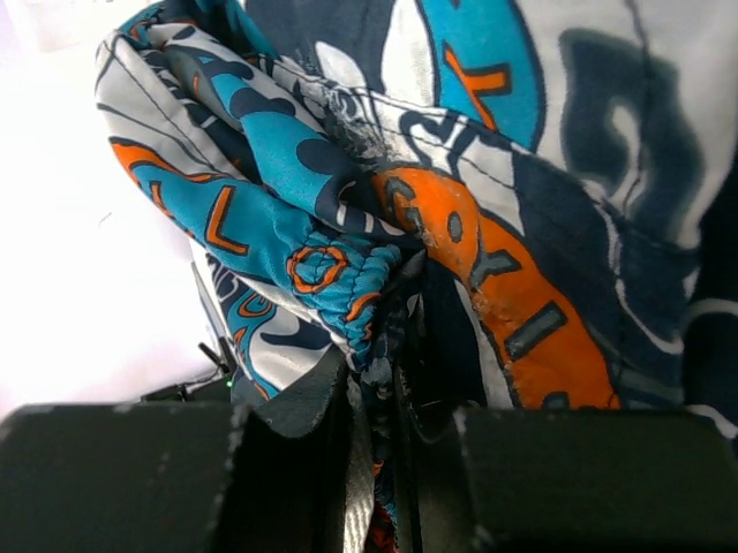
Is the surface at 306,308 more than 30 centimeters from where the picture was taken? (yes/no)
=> no
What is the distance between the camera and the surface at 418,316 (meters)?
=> 0.143
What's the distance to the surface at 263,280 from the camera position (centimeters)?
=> 14.4
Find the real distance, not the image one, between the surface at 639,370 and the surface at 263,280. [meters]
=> 0.105
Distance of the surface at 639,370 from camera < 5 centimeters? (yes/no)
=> no
